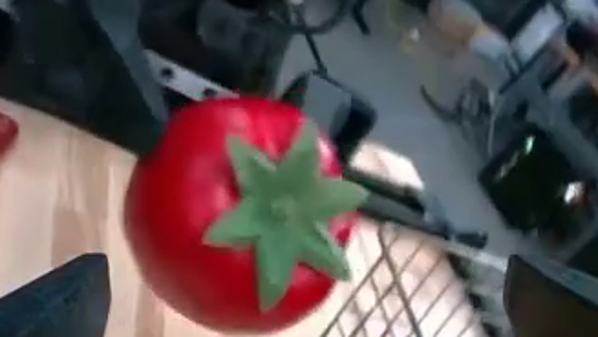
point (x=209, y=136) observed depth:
15.9 centimeters.
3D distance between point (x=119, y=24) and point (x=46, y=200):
30.8 centimeters.
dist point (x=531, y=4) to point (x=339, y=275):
518.3 centimeters.
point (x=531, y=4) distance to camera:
483.6 centimeters.
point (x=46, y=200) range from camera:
45.4 centimeters.
